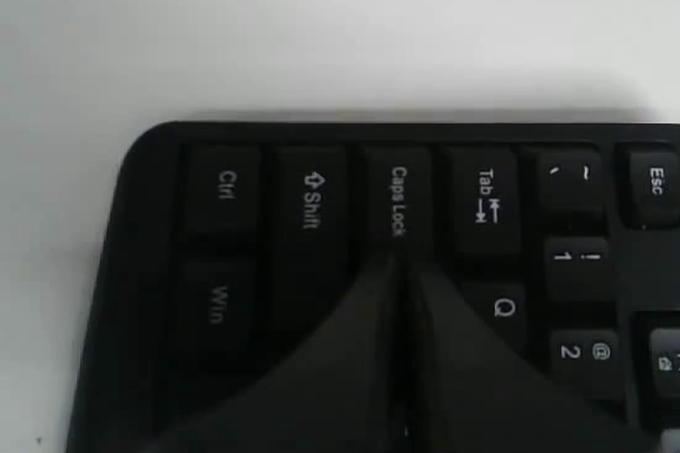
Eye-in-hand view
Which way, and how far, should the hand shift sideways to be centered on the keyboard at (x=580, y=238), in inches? Right: 1.5 inches
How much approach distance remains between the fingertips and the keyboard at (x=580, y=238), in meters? Approx. 0.017 meters
